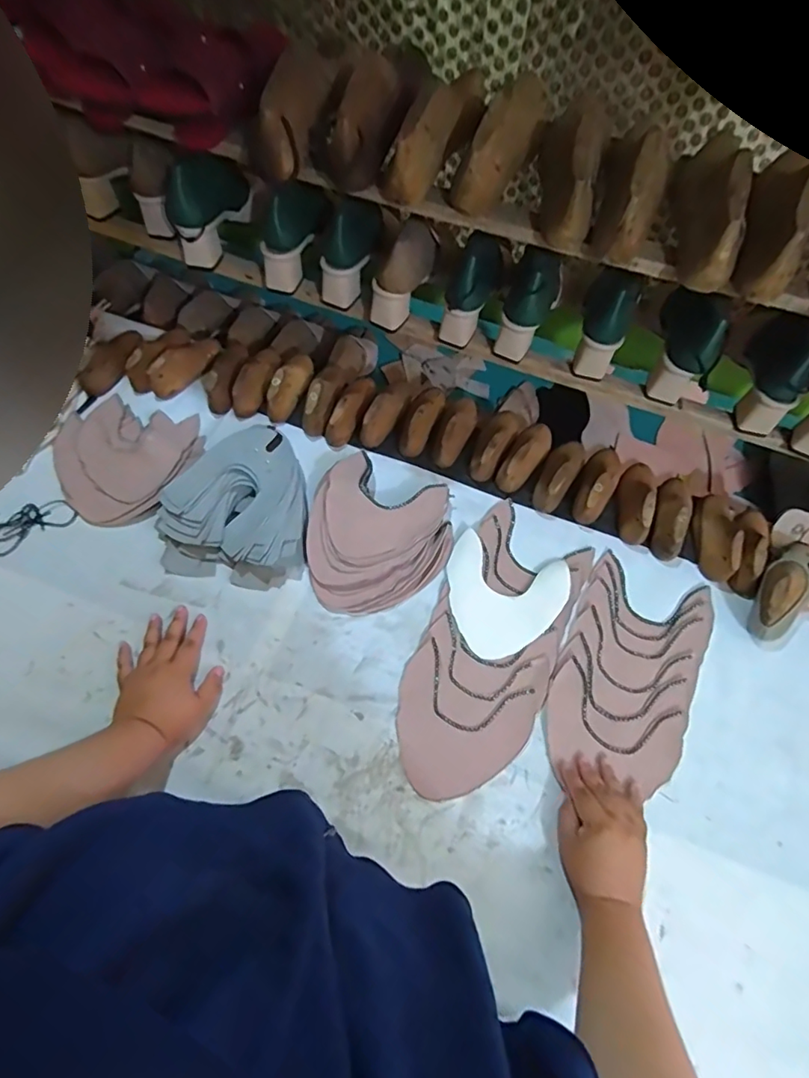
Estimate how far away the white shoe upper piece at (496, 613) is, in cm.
69.3
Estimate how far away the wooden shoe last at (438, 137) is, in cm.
59.6
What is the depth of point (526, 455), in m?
0.758
